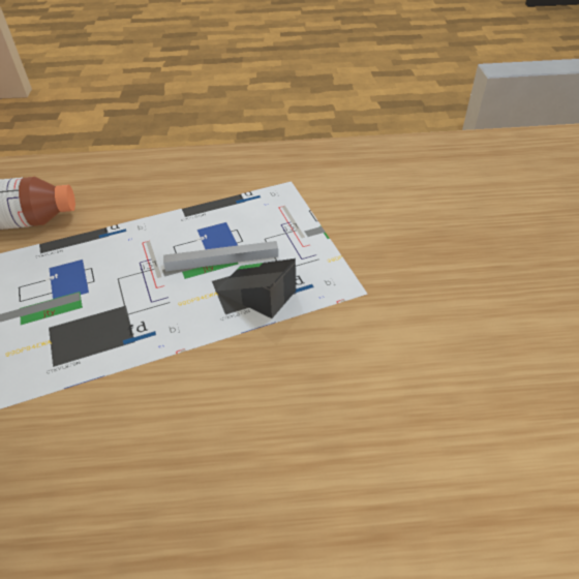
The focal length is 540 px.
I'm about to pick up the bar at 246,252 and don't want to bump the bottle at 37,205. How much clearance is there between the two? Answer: 13.5cm.
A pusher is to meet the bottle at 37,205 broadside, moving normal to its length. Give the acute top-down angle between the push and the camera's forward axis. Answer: 8°.
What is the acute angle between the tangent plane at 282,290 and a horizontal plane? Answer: 90°.
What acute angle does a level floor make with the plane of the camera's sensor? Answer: 43°.
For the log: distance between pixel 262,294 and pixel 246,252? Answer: 8.2cm.
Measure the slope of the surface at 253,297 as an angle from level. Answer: 90°.
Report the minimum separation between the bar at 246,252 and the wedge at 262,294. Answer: 0.6cm.
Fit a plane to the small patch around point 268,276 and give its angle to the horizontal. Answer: 33°.
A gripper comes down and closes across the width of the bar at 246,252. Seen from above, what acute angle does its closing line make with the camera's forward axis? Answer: 9°.
